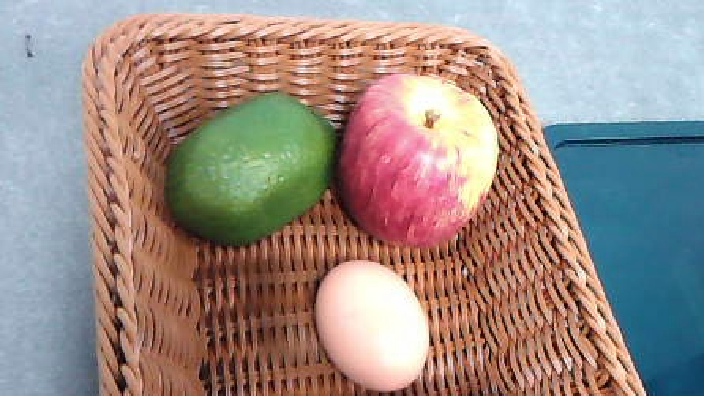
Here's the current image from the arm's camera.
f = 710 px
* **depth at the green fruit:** 29.0 centimeters
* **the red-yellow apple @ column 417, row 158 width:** 6.7 centimeters
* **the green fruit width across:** 5.2 centimeters
